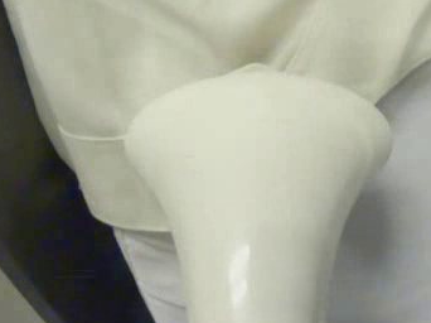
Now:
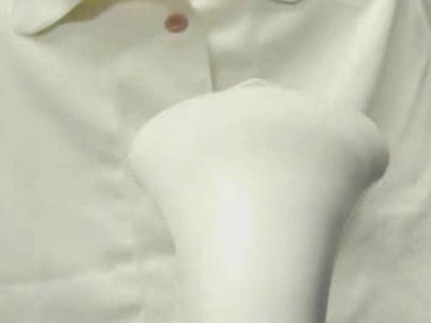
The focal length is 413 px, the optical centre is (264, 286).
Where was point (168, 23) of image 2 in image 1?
out of view
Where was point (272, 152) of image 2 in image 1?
moved
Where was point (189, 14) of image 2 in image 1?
out of view
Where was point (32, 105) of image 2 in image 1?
out of view
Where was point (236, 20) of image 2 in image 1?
out of view
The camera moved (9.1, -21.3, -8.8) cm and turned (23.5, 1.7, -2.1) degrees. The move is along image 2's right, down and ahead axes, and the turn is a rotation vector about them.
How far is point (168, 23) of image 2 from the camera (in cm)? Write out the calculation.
Match in image 1: out of view, so can't triangulate
Depth by eye ≈ 19.2 cm
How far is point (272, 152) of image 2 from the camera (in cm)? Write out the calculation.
Match in image 1: it moved, so can't triangulate
Depth by eye ≈ 10.1 cm
